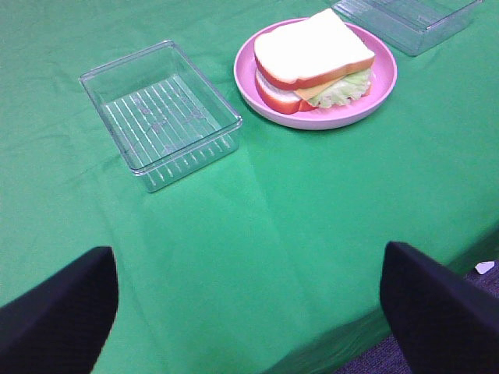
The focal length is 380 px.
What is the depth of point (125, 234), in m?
0.403
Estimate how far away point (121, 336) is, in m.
0.341
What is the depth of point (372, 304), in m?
0.352
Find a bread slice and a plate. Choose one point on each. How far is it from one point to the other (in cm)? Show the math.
Bread slice: at (306, 54), depth: about 47.8 cm
Plate: at (333, 117), depth: about 47.8 cm
Offset across the image: about 8.5 cm
Depth offset = 47.8 - 47.8 = 0.0 cm
Distance = sqrt(offset across the image^2 + depth offset^2) = sqrt(8.5^2 + 0.0^2) = 8.5 cm
